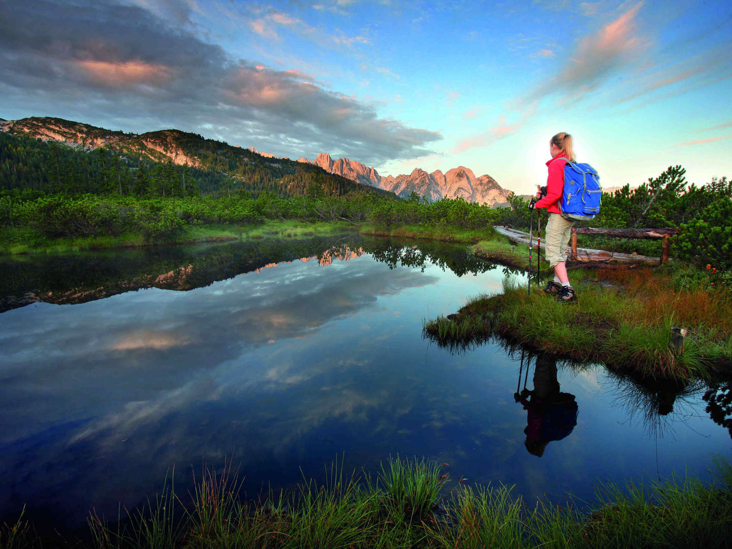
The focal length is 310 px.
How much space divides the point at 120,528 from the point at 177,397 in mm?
2357

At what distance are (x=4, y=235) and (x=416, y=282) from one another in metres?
27.5

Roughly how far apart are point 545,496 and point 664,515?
878 millimetres

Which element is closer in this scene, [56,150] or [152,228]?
[152,228]

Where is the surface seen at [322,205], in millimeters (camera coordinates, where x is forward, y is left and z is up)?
(50312, 6979, 11141)

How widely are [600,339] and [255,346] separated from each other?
7126 mm

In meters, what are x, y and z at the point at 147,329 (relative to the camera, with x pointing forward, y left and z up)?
(7.98, 5.56, -1.41)

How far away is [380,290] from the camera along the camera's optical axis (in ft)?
39.7

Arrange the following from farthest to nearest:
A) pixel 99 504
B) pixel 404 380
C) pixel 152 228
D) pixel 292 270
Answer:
pixel 152 228, pixel 292 270, pixel 404 380, pixel 99 504

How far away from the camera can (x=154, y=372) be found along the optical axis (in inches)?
230

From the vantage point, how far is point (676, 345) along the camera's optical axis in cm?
527

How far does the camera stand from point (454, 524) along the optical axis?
8.71 feet

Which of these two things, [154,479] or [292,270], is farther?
[292,270]

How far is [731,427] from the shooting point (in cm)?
398

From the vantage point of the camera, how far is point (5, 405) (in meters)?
4.77

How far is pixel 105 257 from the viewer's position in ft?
62.0

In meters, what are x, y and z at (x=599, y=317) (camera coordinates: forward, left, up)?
(6.67, -4.97, -0.91)

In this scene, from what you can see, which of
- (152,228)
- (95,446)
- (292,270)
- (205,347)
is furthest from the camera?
(152,228)

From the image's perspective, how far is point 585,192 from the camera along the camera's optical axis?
20.5ft

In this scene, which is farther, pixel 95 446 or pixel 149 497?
pixel 95 446

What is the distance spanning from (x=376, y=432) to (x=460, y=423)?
1.17 m

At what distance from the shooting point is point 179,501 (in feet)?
9.91

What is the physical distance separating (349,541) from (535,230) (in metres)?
29.3
